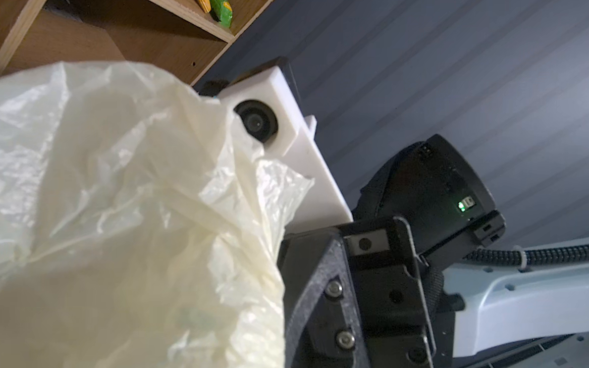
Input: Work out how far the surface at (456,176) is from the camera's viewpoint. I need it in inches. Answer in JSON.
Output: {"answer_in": 8.6}
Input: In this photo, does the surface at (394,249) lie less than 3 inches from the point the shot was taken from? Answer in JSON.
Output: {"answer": false}
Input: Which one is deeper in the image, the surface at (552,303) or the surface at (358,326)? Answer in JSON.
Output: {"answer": "surface at (552,303)"}
